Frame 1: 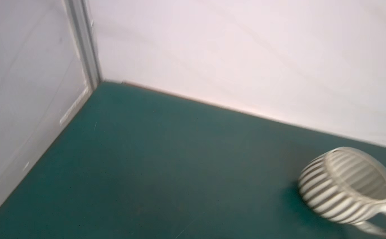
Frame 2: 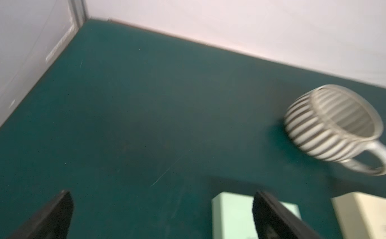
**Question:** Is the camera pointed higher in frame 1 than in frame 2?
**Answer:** yes

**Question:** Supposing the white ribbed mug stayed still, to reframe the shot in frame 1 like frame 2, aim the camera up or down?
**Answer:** down

